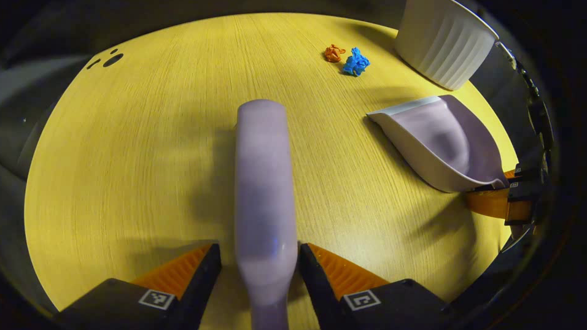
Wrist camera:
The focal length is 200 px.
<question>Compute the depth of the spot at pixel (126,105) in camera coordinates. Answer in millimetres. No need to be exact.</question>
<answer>roughly 176 mm</answer>
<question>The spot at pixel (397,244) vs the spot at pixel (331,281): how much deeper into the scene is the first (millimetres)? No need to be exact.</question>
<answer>roughly 67 mm</answer>
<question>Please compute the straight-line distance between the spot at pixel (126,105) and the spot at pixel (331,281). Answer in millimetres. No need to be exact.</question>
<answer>roughly 301 mm</answer>
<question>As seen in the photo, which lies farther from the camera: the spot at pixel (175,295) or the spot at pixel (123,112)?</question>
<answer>the spot at pixel (123,112)</answer>
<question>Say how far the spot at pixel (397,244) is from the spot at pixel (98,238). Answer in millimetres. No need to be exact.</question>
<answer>roughly 291 mm</answer>
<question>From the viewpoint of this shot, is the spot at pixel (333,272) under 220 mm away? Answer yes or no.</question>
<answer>yes</answer>
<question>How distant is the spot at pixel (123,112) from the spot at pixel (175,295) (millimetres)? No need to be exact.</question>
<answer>roughly 246 mm</answer>
